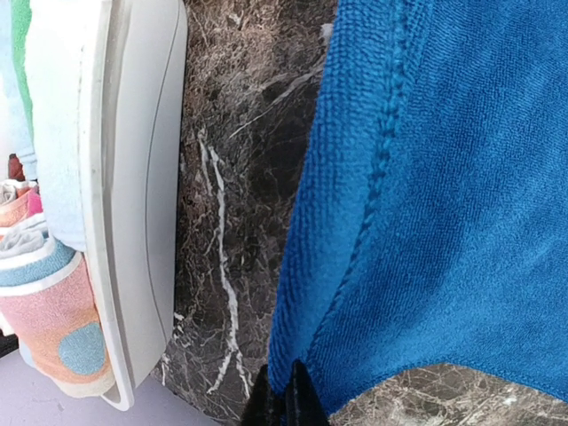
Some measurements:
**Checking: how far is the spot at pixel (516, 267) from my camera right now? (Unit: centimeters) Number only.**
10.7

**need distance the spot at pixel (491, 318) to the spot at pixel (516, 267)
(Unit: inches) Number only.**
1.1

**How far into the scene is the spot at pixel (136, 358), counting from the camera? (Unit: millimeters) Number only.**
179

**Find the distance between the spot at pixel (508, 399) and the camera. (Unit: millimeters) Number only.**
121

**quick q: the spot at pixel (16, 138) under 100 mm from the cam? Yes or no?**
No

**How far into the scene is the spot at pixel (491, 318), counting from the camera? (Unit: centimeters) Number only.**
11.5

